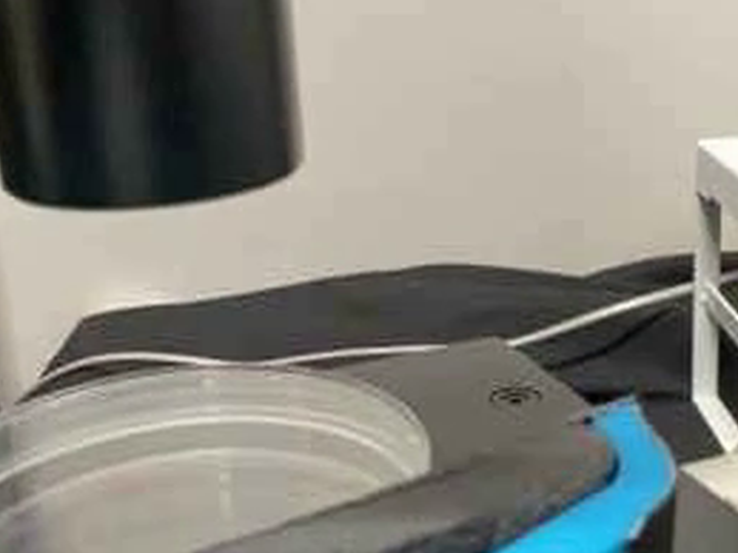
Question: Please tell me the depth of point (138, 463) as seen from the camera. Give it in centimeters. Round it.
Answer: 22 centimeters

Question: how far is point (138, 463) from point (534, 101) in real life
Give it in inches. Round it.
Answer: 31 inches

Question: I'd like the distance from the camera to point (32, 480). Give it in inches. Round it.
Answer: 8 inches

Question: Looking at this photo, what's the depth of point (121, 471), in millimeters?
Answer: 216 millimeters

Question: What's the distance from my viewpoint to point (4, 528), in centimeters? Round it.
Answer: 20 centimeters

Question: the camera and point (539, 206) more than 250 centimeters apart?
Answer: Nope

